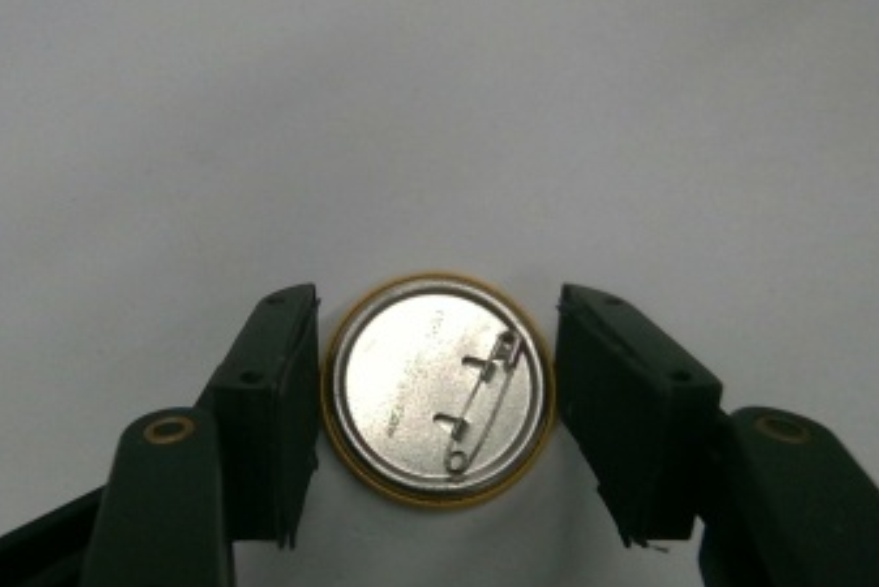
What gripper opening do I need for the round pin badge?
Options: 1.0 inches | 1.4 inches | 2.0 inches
1.4 inches
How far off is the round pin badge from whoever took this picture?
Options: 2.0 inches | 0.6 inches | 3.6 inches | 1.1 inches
3.6 inches
